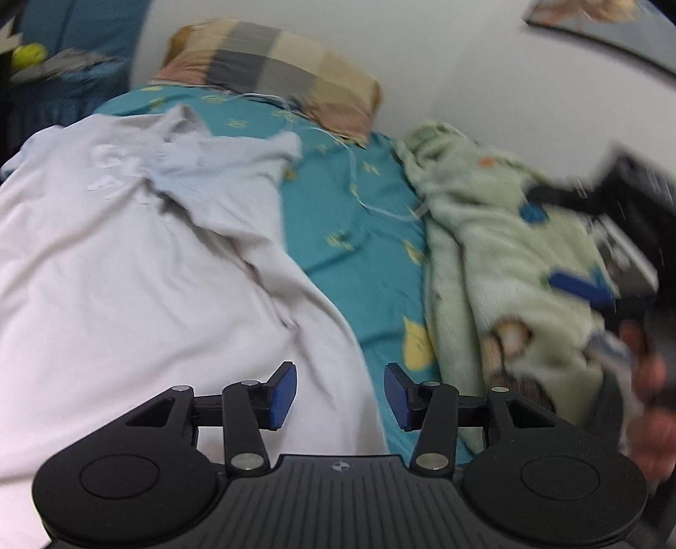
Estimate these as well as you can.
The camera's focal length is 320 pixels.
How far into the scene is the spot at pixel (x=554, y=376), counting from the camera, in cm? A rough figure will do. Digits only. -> 23
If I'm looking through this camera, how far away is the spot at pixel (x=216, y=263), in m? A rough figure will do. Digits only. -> 0.23
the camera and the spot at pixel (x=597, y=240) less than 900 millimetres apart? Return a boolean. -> true
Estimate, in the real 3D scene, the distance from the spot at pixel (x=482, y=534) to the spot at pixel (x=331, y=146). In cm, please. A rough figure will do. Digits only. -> 78
